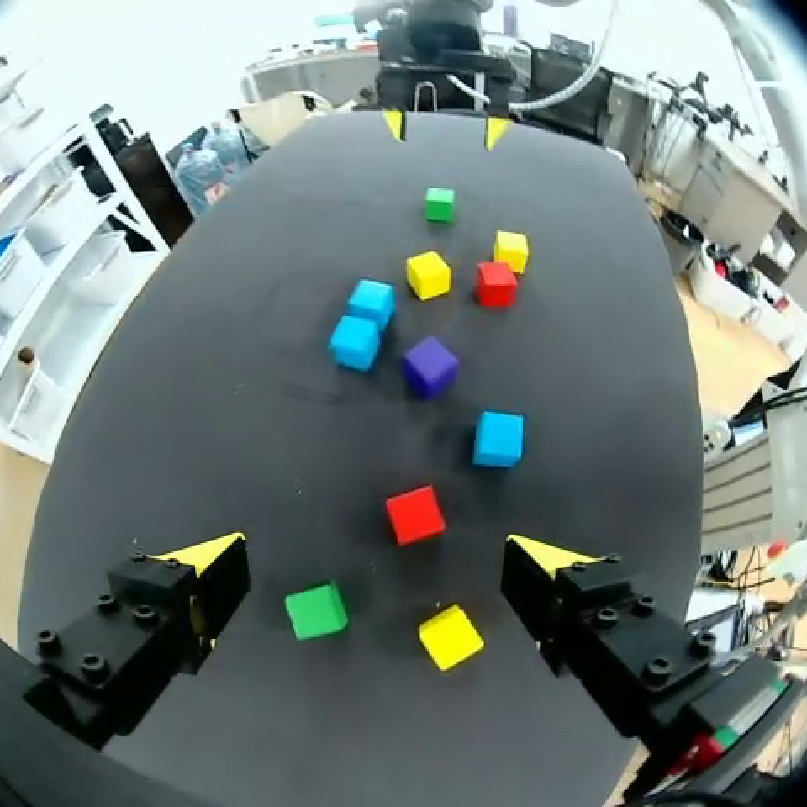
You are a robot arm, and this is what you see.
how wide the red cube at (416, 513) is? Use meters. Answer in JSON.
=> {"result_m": 0.031}
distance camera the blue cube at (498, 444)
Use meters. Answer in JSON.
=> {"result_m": 0.229}
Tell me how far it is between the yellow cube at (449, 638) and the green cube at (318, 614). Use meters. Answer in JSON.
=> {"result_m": 0.084}
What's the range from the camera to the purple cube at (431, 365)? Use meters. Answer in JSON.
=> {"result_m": 0.259}
